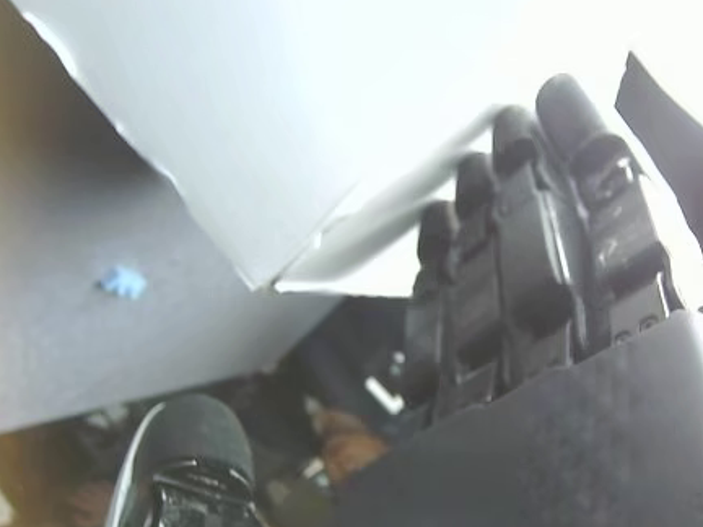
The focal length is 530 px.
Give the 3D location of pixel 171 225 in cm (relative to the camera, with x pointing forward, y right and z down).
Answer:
(41.7, -12.6, -2.6)

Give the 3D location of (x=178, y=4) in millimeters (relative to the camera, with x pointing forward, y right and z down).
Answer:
(162, -46, -70)

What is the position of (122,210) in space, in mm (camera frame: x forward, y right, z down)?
(372, -141, -32)

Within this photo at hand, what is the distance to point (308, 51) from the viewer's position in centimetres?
14.5

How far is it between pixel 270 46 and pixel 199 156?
35mm

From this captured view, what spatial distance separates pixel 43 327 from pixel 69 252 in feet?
0.258

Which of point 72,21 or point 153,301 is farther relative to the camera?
point 153,301

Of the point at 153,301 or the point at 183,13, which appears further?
the point at 153,301

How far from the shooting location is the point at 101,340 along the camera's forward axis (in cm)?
48.2

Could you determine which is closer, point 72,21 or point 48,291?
point 72,21

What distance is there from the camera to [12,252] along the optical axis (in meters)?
0.340

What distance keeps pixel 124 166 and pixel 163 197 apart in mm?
48

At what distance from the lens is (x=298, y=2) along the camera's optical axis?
0.483ft

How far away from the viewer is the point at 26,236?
0.338 metres

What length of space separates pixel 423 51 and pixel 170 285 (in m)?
0.395

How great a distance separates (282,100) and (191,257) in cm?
34.2

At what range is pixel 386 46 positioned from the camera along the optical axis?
137mm

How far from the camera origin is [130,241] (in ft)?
1.317

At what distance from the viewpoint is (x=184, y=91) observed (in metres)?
0.160

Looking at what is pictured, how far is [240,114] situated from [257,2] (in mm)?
29

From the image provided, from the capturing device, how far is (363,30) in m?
0.140
